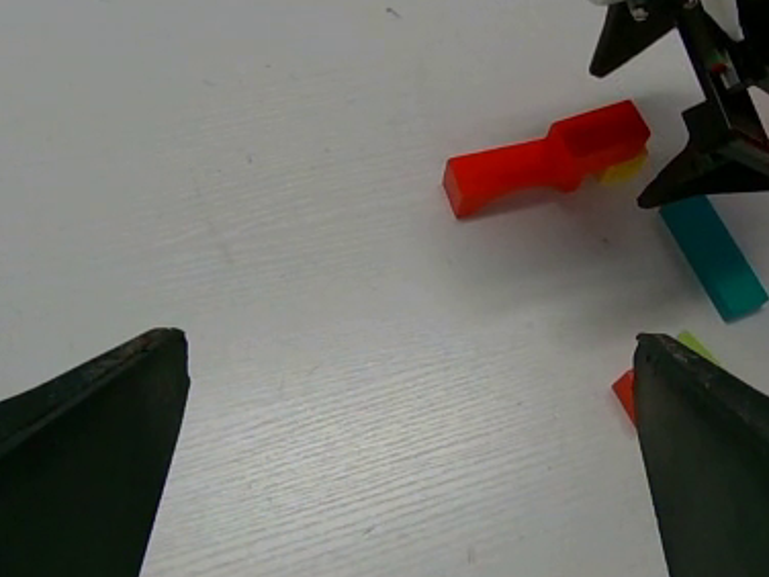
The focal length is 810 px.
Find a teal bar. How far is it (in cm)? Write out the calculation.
Location: (702, 236)
Opposite edges: (692, 269), (735, 242)
Span in pixels = sqrt((735 - 692)**2 + (269 - 242)**2) = 51 px
True span ~ 2.9 cm
Distance = focal length * true span / span in pixels = 810 * 2.9 / 51 = 46.1 cm
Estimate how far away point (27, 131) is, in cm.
44.1
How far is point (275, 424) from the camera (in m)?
0.388
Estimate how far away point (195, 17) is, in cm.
48.9
